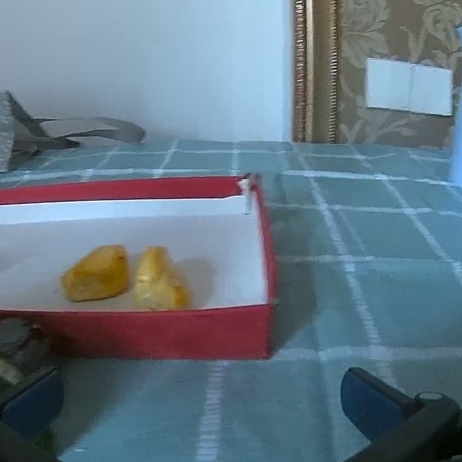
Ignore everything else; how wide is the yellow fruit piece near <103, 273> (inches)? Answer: 1.7 inches.
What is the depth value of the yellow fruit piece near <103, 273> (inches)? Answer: 10.3 inches.
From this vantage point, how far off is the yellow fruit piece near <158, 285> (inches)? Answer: 9.3 inches.
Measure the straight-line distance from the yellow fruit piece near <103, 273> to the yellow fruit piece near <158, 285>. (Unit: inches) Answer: 1.8 inches.
